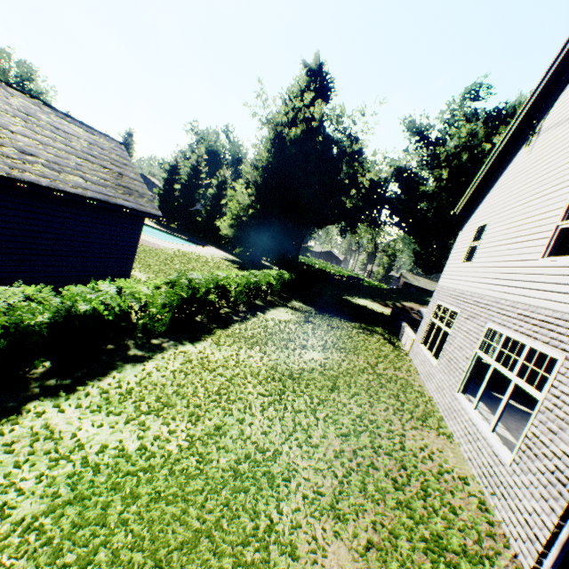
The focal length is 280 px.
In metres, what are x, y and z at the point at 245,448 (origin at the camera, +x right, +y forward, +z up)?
(-0.66, 4.88, -2.81)

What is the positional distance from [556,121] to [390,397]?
345 inches

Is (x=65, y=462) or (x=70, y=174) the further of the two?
(x=70, y=174)

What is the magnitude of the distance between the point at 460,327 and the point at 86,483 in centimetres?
955

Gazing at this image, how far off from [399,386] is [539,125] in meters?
9.05

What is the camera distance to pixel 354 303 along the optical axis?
28453 millimetres

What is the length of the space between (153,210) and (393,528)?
11.8 metres

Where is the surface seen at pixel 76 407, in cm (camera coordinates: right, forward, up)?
(-360, 493, -214)

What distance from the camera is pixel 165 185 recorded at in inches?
1984

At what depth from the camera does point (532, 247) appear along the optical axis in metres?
6.58

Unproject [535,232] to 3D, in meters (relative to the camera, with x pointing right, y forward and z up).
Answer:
(5.89, 6.67, 1.22)

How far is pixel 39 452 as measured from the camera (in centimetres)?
397

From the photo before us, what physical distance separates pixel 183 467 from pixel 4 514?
6.24 feet

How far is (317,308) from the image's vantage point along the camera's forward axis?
2158 centimetres

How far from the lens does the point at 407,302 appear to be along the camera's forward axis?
35.0 metres

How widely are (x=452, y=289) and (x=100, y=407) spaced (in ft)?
37.4

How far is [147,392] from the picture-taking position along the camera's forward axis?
18.9 feet

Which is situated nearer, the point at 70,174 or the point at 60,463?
the point at 60,463

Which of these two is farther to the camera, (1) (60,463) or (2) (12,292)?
(2) (12,292)

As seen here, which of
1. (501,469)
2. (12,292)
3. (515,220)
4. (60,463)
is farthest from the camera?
(515,220)

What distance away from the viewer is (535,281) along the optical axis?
5969mm

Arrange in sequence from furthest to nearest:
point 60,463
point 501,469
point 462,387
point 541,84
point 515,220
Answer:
1. point 541,84
2. point 515,220
3. point 462,387
4. point 501,469
5. point 60,463

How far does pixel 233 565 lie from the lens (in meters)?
3.09
